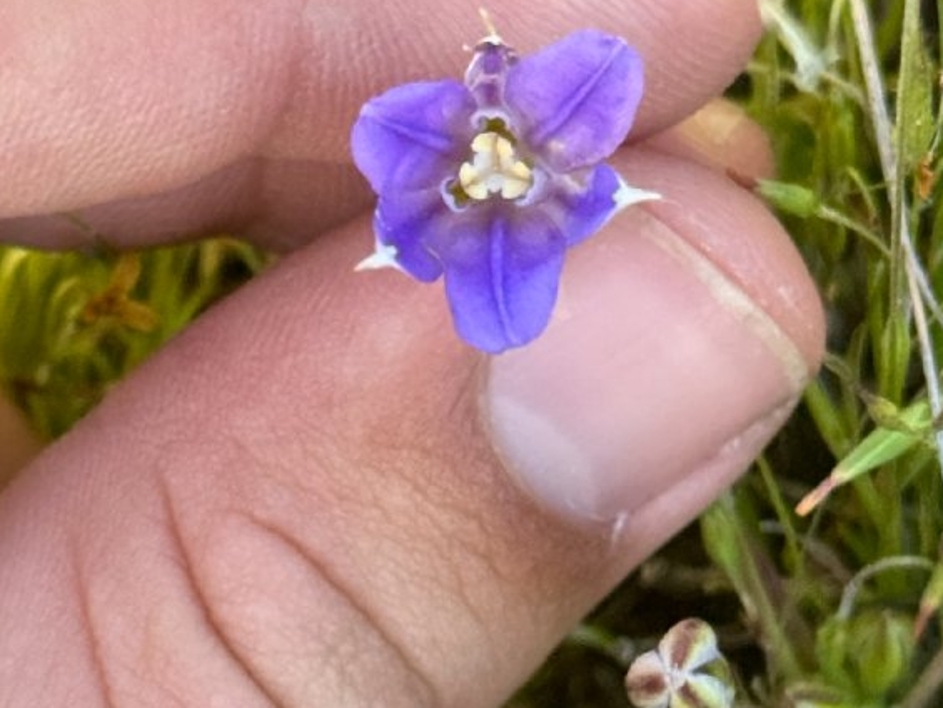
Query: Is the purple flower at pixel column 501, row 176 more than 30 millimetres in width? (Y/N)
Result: N
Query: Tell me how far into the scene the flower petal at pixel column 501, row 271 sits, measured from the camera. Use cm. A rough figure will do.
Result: Looks like 15 centimetres.
